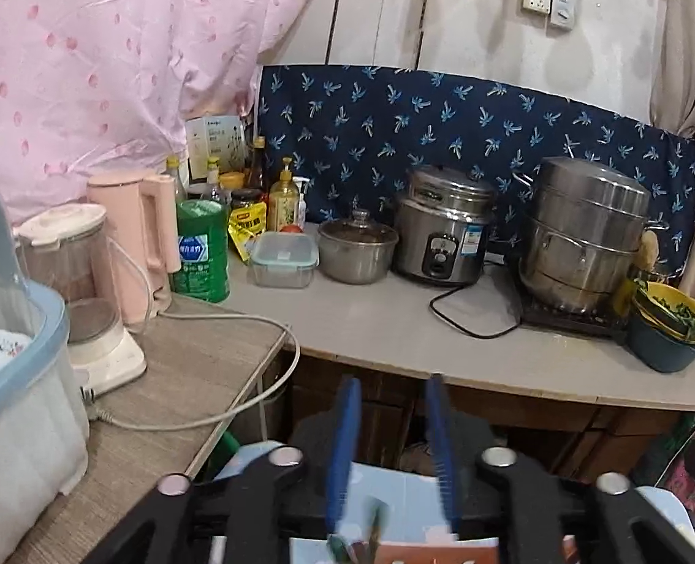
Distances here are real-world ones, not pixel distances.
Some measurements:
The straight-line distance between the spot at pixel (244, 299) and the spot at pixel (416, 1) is 40.0 inches.
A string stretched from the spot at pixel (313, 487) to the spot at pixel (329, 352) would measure 22.1 inches.
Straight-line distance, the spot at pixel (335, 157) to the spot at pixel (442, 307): 23.6 inches.
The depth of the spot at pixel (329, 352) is 24.8 inches.
